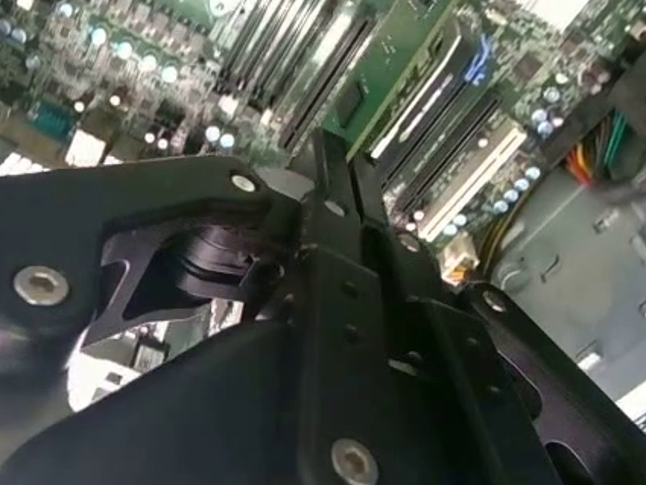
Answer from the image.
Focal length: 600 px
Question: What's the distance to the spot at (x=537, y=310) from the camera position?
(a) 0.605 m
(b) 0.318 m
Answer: b

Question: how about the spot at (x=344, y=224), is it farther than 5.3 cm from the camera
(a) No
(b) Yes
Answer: b

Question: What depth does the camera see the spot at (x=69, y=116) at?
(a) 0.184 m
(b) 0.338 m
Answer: b

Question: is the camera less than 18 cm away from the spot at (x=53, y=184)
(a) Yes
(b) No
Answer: a

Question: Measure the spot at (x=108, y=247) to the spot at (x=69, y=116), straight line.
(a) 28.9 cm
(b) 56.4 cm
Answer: a

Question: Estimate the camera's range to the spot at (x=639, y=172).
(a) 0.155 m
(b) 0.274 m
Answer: b

